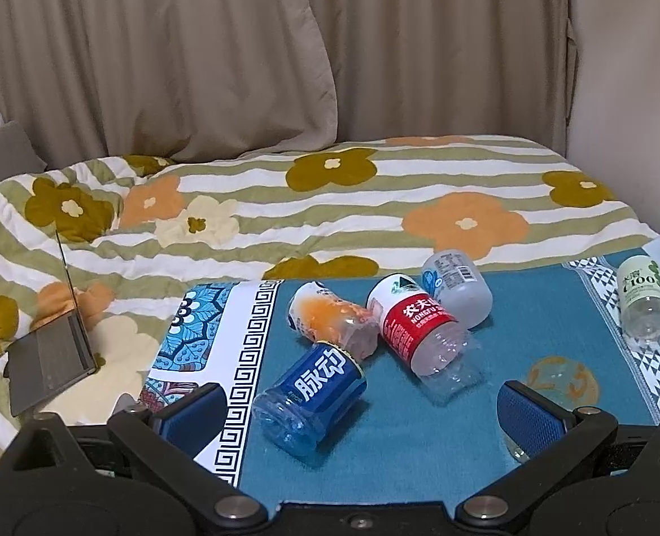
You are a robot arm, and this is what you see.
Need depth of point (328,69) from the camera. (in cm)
122.9 centimeters
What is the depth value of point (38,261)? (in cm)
92.7 centimeters
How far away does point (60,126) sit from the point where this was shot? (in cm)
134.8 centimeters
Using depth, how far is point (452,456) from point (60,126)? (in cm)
172.1 centimeters
